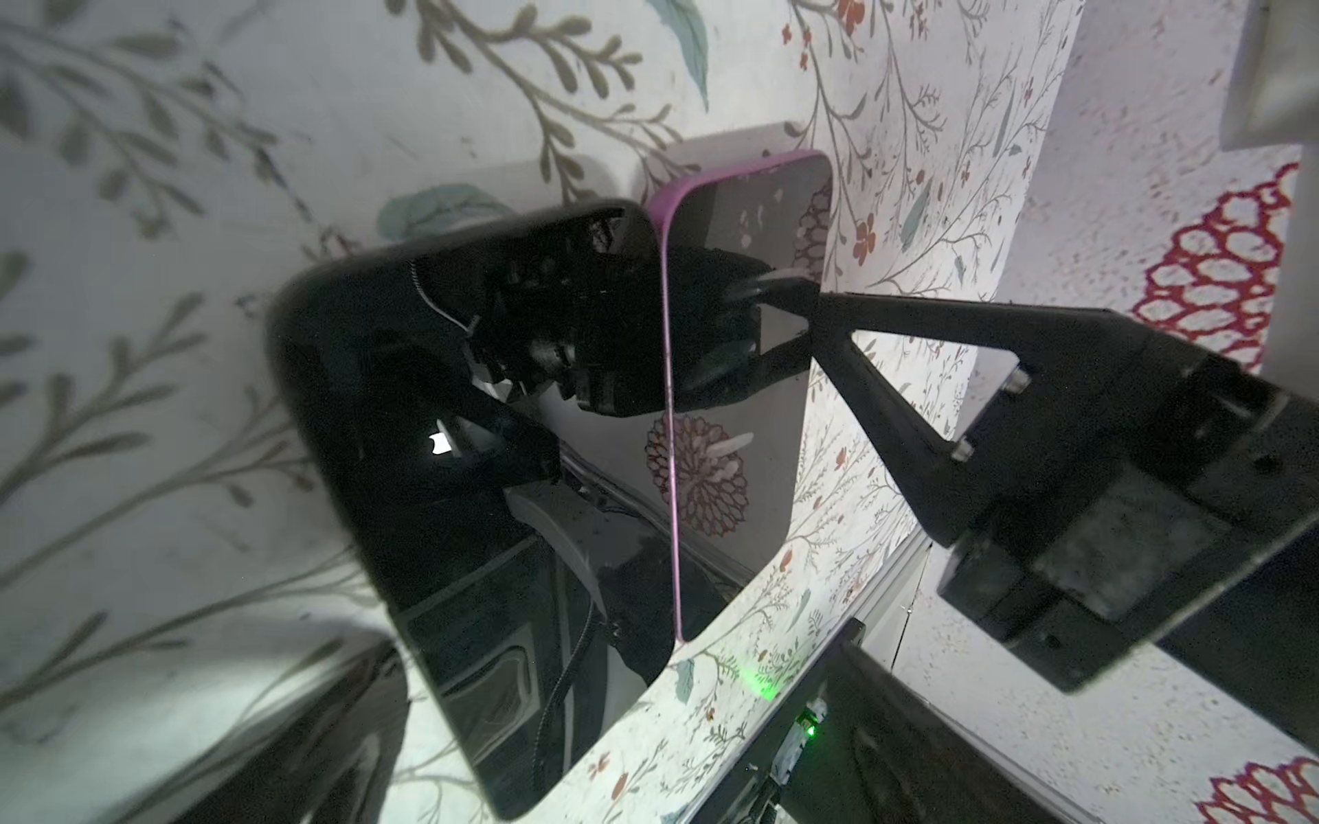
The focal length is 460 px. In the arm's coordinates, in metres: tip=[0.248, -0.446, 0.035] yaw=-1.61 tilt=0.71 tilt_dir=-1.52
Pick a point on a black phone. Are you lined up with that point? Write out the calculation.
Black phone: at (464, 500)
Spot straight below the gripper: (549, 600)
Offset right in the picture: about -0.016 m
Offset up in the picture: about 0.034 m
Picture right, in the arm's axes = (cos(yaw), sin(yaw)) = (cos(-1.61), sin(-1.61)) = (-0.039, -0.999)
Picture up, in the arm's axes = (-sin(yaw), cos(yaw)) = (0.999, -0.039)
Move = offset right * picture right + offset up * picture up = -0.016 * (-0.039, -0.999) + 0.034 * (0.999, -0.039) = (0.035, 0.015) m
Target = tip + move = (0.248, -0.446) + (0.035, 0.015) = (0.283, -0.431) m
Distance to move = sqrt(0.035^2 + 0.015^2) = 0.038 m
Lined up (within 0.02 m)? 0.038 >= 0.02, so no
